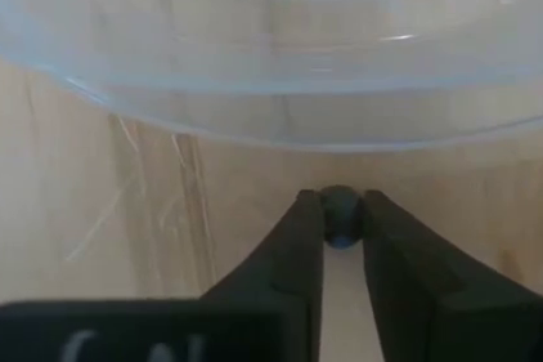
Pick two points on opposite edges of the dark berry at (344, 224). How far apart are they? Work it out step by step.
Actual size ≈ 1.6 cm
Edges: (340, 186), (347, 248)
Size in pixels = √((347 − 340)² + (248 − 186)²) = 62 px
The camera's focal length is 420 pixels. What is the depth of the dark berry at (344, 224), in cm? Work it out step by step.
Depth = focal length × actual size ÷ size in pixels = 420 × 1.6 ÷ 62 = 10.8 cm
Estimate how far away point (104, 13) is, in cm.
11.2
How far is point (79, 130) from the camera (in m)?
0.12
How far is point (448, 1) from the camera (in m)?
0.10
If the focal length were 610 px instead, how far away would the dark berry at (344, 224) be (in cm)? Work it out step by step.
Depth = focal length × actual size ÷ size in pixels = 610 × 1.6 ÷ 62 = 15.7 cm
